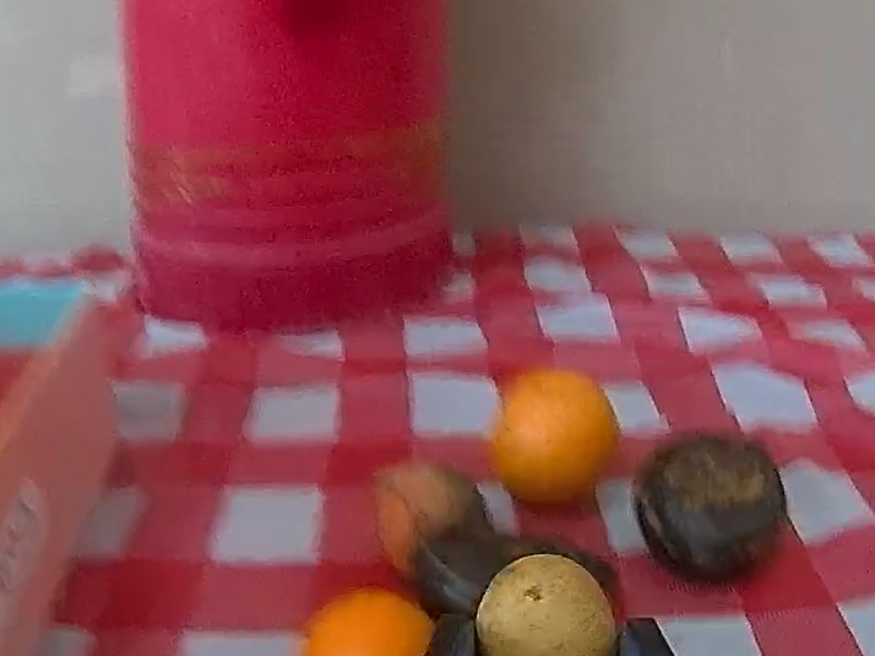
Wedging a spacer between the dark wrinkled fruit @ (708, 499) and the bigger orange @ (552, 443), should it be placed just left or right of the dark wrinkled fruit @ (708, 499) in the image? Left
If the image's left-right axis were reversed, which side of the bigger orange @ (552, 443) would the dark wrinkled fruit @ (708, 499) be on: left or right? Left
